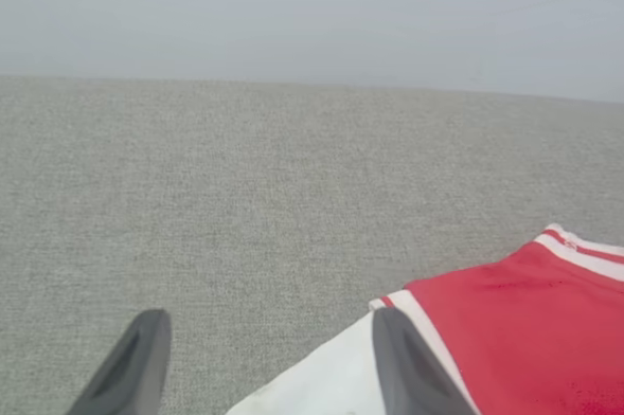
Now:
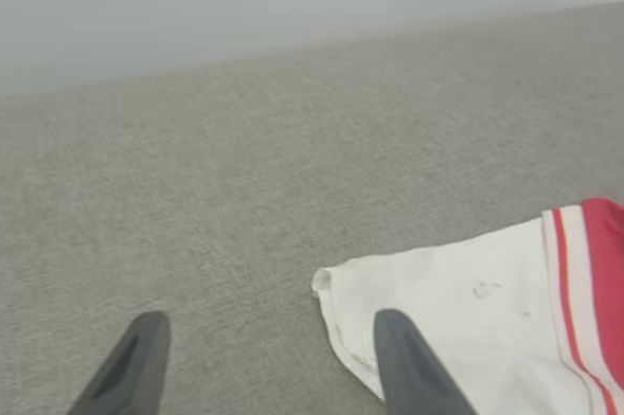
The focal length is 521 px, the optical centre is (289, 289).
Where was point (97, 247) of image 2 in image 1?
[370, 173]
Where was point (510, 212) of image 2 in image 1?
out of view
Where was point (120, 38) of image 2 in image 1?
[365, 69]
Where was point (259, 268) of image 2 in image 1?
[506, 217]
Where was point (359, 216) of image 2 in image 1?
[597, 204]
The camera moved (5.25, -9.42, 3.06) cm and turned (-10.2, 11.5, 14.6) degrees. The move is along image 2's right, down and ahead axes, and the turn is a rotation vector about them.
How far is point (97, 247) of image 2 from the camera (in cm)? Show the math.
Same point in image 1: (370, 173)
Lens distortion: small
Corrected for the turn = (370, 173) rotated by (10.2, -11.5, -14.6) degrees = (221, 68)
Shift in y = 68 - 247 = -179 px
Pixels from centre = 68 - 289 = -221 px
Depth = (focal length · move down - pixels from centre · move ahead) / shift = (521 · (-9.42) - (-221) · 3.06) / (-179) = (-4907.82 - (-676.26)) / (-179) = -4231.56 / (-179) = 23.6 cm
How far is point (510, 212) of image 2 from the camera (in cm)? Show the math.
Same point in image 1: out of view, so can't triangulate
Depth ≈ 27.1 cm
